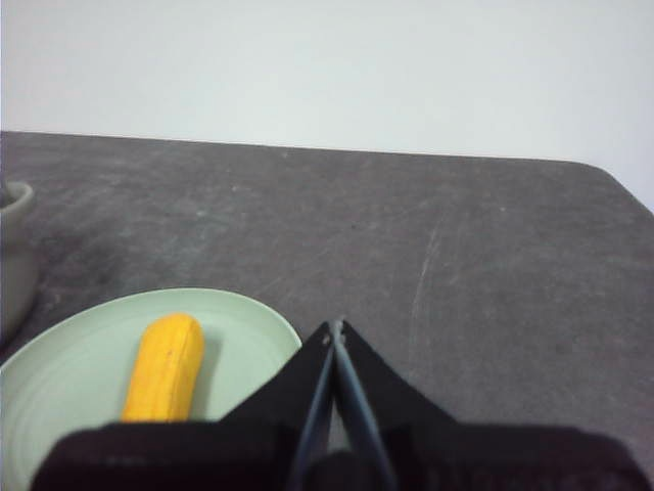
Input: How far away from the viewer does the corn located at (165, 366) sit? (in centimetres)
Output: About 28.5 centimetres
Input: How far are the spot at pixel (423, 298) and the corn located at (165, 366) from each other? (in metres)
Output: About 0.232 metres
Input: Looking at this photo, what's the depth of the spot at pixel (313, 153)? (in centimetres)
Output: About 77.3 centimetres
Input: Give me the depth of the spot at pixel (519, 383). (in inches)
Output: About 13.1 inches
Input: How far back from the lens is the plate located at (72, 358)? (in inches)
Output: About 13.1 inches
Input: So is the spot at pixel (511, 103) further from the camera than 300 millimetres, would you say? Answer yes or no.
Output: Yes
